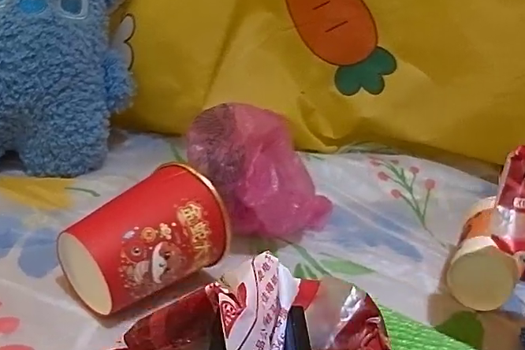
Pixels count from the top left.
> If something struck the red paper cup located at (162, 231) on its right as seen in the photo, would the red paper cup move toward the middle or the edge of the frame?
The edge
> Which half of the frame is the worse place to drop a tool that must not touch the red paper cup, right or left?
Left
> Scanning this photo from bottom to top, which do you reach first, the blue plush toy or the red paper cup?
The red paper cup
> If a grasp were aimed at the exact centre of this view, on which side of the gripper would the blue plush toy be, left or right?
Left
